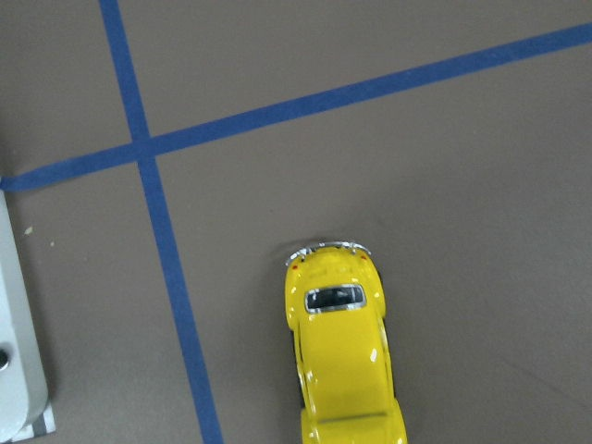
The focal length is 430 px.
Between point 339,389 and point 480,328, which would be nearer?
point 339,389

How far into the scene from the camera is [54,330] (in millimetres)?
224

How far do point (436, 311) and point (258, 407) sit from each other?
4.01 inches

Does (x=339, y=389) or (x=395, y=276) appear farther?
(x=395, y=276)

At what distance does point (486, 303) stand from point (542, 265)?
34 mm

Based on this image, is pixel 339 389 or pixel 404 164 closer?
pixel 339 389

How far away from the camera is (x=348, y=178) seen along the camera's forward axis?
21.8 centimetres

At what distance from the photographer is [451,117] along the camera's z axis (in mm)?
217

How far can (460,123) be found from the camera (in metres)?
0.216

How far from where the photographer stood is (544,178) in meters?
0.213

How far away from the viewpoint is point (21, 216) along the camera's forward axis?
22.7cm

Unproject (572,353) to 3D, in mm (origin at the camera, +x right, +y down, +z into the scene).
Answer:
(136, 66, 209)

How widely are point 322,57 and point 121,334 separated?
0.178m

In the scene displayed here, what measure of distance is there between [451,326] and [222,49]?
7.29 inches

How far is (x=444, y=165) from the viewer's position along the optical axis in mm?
216

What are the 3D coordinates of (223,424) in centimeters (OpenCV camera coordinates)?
(-3.7, 10.4, 21.7)

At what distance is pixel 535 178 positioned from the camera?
0.699 feet

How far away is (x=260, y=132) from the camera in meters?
0.222

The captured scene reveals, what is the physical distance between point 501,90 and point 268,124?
120mm

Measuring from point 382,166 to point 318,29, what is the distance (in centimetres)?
7.9

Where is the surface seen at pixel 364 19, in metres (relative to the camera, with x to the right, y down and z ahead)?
(0.036, -0.104, 0.221)
